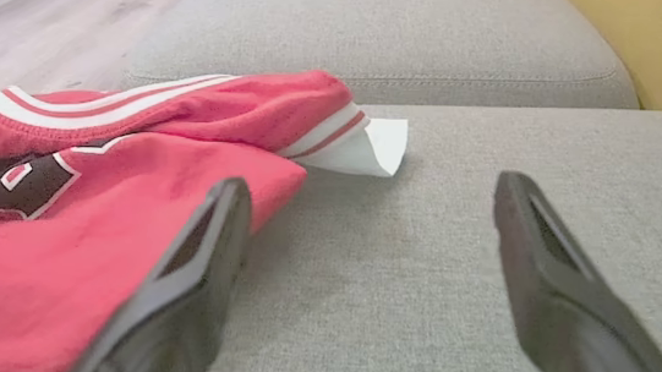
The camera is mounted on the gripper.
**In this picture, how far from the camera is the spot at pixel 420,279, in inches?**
10.2 in

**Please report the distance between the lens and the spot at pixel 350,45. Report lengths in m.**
0.606 m

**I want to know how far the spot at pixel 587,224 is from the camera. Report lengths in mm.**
292 mm

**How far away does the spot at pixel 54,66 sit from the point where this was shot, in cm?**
155.9 cm

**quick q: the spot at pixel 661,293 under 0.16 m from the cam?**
no

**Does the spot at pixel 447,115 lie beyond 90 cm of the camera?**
no

